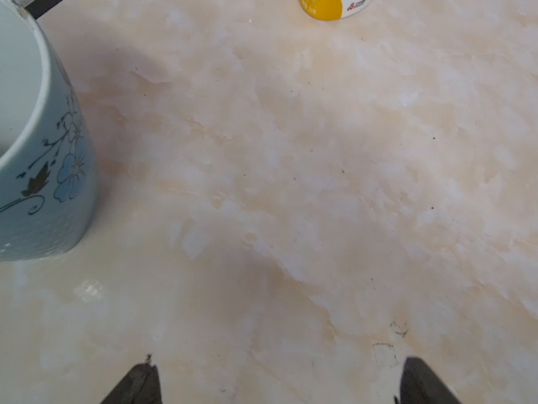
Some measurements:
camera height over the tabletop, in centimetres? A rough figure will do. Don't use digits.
twenty-one centimetres
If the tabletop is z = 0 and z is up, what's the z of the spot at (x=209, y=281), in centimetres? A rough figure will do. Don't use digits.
zero centimetres
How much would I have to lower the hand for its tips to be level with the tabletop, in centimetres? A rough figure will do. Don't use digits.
ten centimetres
